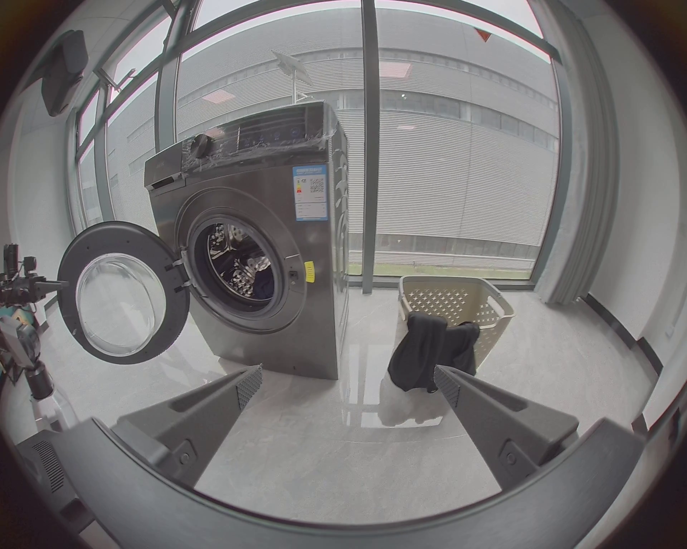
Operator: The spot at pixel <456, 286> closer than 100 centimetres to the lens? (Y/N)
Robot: Y
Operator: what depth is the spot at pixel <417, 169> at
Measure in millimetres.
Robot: Close to 953 millimetres.
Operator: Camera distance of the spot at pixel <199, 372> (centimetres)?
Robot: The depth is 63.5 centimetres.
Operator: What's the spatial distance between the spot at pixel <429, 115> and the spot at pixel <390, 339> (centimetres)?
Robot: They're about 123.6 centimetres apart.
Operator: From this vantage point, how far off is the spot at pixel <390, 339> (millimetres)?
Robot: The camera is 854 millimetres from the spot at pixel <390, 339>.
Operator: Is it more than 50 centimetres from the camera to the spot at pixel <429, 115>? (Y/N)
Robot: Y
